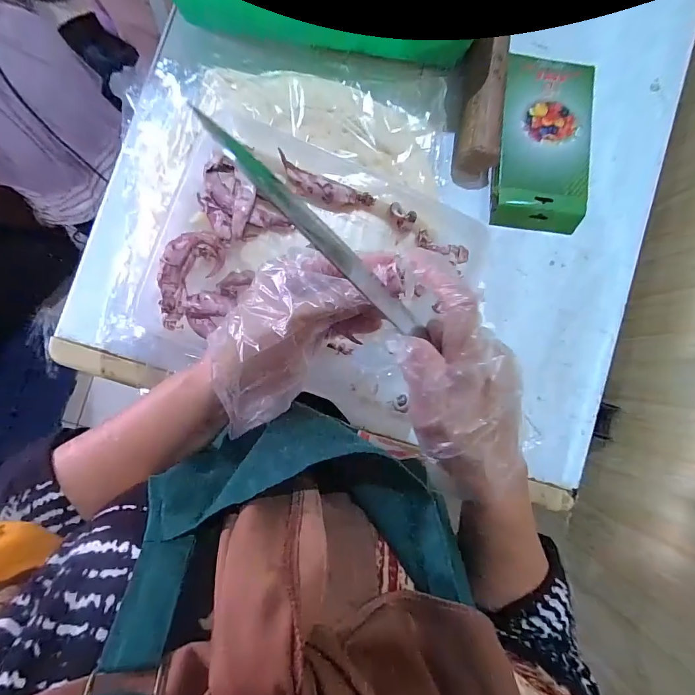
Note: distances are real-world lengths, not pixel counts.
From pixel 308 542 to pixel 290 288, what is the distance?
0.148 m

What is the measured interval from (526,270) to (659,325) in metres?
0.232

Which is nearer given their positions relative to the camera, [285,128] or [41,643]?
[41,643]

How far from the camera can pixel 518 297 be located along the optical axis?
19.18 inches

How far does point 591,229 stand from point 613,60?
8.81 inches

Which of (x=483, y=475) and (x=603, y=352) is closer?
(x=483, y=475)

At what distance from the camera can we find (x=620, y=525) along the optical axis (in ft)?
1.593

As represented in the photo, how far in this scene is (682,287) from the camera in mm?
516

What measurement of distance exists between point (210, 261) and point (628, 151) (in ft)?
1.814

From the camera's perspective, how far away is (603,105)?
1.671 feet

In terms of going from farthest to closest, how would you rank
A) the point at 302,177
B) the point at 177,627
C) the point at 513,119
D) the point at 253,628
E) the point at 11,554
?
the point at 513,119 → the point at 302,177 → the point at 11,554 → the point at 177,627 → the point at 253,628

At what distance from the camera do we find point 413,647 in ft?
0.587

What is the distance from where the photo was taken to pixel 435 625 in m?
0.197

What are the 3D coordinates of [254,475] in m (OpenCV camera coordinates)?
(-0.053, 0.073, 0.223)

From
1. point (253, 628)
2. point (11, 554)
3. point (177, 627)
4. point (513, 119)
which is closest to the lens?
point (253, 628)

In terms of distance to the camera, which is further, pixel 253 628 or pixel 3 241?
pixel 3 241

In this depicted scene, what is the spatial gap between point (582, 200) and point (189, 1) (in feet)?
1.708

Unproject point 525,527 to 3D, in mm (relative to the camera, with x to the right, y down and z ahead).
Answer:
(133, 134, 288)

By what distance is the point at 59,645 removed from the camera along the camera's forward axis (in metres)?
0.162

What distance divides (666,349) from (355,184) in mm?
484

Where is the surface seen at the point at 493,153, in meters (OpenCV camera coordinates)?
(0.167, -0.222, 0.444)

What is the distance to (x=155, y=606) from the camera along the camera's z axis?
172 millimetres

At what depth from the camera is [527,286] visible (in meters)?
0.488
